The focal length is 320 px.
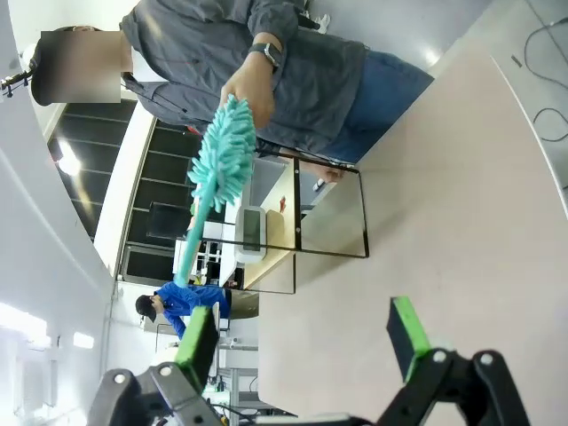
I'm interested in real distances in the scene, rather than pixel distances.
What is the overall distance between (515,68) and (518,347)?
1.19 meters

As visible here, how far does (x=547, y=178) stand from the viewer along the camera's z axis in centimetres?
27.2

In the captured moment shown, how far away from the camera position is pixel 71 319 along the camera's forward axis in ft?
10.81

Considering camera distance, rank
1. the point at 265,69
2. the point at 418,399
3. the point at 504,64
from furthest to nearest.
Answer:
the point at 504,64, the point at 265,69, the point at 418,399

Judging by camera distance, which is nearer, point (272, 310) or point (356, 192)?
point (356, 192)

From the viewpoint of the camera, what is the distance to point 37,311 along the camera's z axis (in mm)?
2335

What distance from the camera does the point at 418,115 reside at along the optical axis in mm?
520

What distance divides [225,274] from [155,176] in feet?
16.79

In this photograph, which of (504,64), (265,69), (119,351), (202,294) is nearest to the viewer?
(265,69)

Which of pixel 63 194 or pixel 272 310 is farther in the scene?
pixel 63 194

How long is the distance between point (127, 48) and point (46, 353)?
327.9 cm

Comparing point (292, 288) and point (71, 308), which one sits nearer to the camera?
point (292, 288)

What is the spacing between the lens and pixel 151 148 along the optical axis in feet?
21.50

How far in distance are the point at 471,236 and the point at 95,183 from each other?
6840 mm

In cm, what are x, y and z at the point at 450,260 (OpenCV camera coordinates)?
(23.9, 5.9, 41.3)

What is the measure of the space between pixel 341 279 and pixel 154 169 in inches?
262.71

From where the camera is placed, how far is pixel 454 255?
405 millimetres

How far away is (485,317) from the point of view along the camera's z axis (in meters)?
0.33

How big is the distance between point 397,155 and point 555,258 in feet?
1.21

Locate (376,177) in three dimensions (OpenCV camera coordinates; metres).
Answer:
(0.191, -0.086, 0.633)

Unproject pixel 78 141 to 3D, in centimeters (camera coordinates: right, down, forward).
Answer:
(-442.4, -168.2, 573.3)

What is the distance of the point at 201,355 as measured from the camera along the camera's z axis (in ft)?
0.35

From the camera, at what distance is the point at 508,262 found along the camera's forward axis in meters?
0.32
